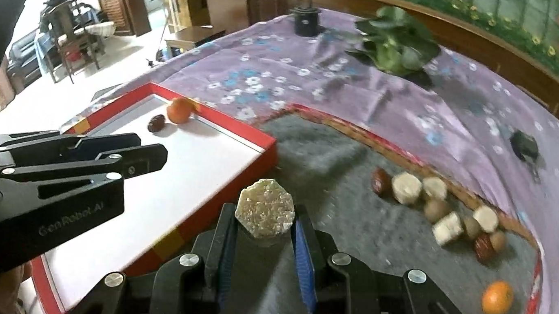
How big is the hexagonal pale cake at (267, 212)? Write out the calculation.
True size ~ 2.6 cm
Edge pixels: (247, 187), (284, 232)
Size in the image = sqrt((284 - 247)**2 + (232 - 187)**2) = 58 px
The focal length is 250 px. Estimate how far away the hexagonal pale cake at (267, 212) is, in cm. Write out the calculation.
Distance from the camera = focal length * true size / size in the image = 250 * 2.6 / 58 = 11.2 cm
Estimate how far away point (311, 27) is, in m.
0.507
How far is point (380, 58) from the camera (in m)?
0.374
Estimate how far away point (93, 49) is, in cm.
261.8
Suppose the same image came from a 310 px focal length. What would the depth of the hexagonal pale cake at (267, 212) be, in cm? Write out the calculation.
Distance from the camera = focal length * true size / size in the image = 310 * 2.6 / 58 = 13.9 cm
